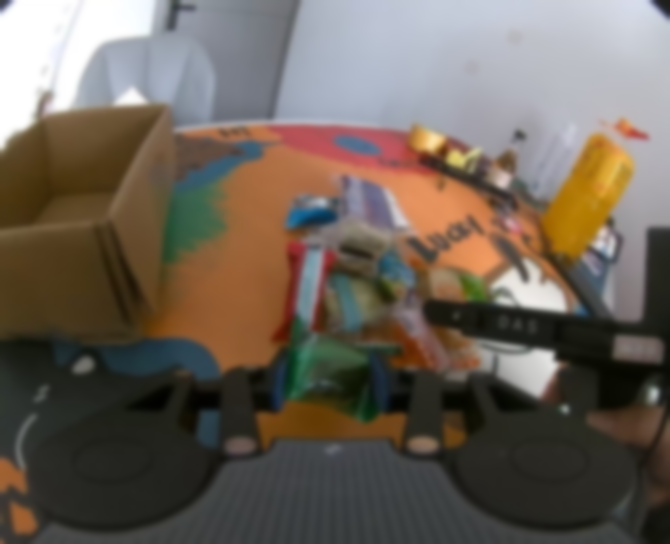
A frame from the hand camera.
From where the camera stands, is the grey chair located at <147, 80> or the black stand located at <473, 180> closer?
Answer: The black stand, I think.
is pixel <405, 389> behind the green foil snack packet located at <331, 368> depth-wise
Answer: no
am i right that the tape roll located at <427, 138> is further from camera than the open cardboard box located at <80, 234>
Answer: yes
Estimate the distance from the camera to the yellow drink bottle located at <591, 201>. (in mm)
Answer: Close to 403mm.
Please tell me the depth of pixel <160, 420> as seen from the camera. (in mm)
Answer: I'd say 62mm.
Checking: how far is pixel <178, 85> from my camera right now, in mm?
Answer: Maybe 804mm.
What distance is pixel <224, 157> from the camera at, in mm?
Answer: Roughly 389mm.
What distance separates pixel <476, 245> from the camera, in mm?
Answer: It's 384mm away.
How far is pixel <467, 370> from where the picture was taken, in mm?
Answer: Maybe 228mm.
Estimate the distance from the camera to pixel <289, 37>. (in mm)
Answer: Approximately 1546mm.
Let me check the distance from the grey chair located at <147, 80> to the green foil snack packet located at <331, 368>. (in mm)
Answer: Just about 1118mm.
